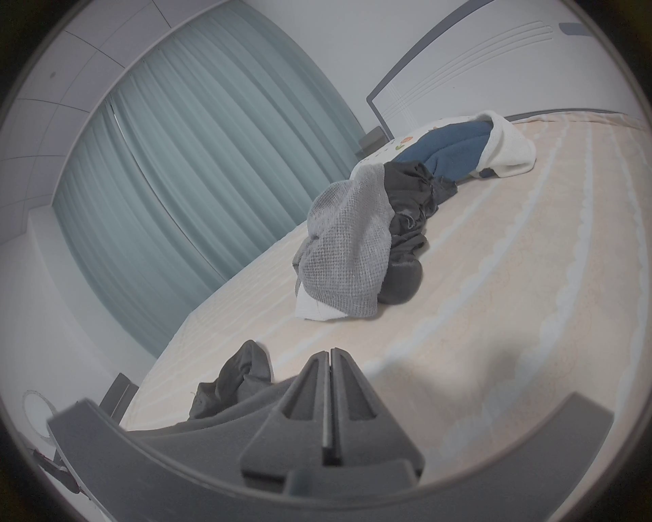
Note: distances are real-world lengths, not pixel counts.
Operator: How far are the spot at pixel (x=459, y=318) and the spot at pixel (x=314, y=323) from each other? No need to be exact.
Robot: 0.17 m.
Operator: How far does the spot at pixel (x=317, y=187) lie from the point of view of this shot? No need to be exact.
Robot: 1.35 m.
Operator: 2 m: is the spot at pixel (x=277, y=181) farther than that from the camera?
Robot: Nope.
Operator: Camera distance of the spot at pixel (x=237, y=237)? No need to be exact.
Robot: 1.34 m.
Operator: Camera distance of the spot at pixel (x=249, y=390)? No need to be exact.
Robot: 0.17 m.
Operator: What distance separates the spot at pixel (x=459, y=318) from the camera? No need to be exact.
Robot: 0.12 m.
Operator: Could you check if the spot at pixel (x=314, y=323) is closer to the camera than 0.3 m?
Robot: Yep.
